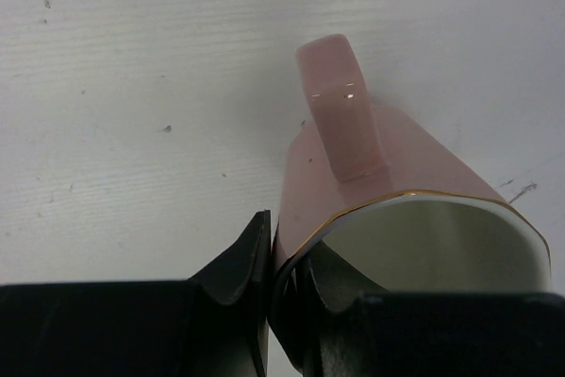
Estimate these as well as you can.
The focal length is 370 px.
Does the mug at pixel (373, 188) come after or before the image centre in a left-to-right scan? after
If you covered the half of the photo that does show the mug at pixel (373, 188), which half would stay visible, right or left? left
